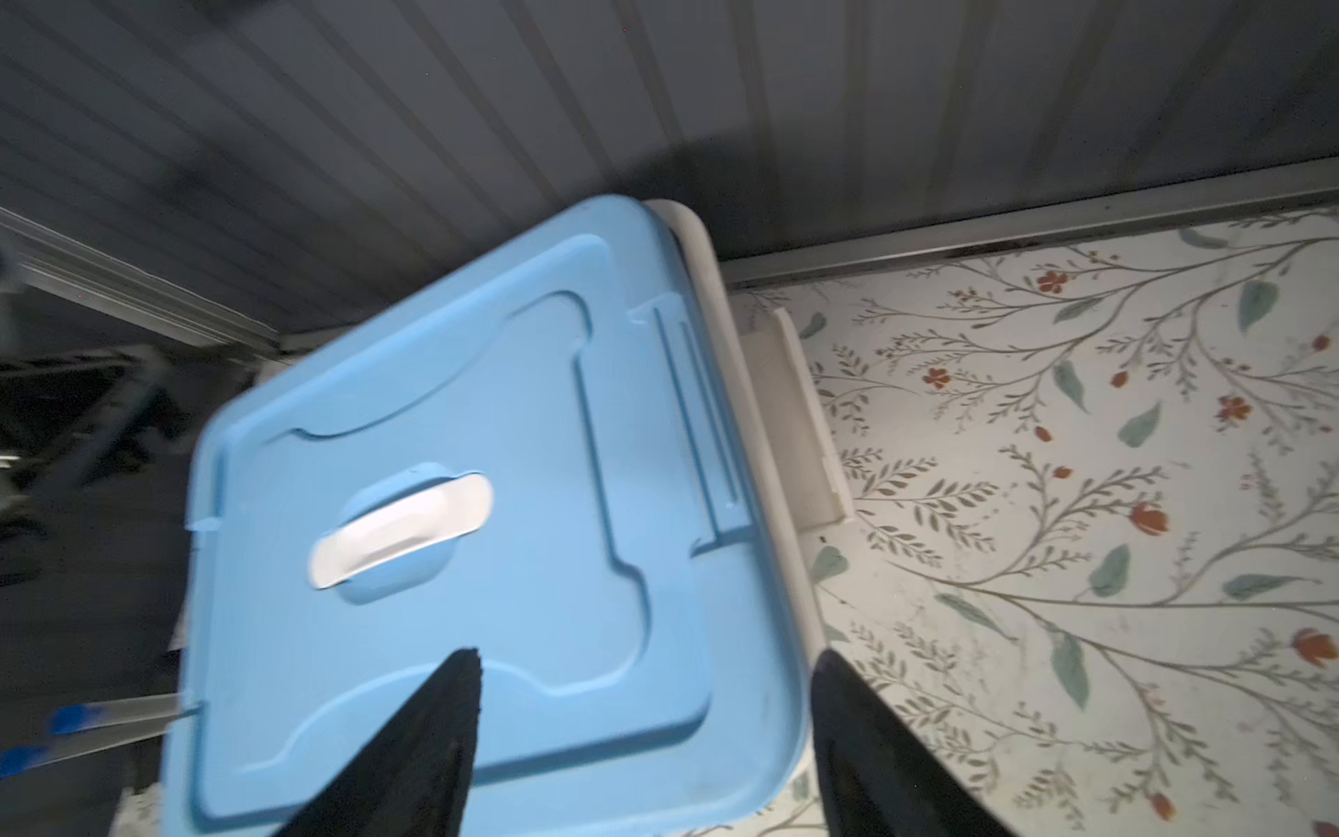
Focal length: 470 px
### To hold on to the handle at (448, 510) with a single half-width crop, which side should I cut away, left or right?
right

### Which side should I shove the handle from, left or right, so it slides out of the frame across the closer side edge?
right

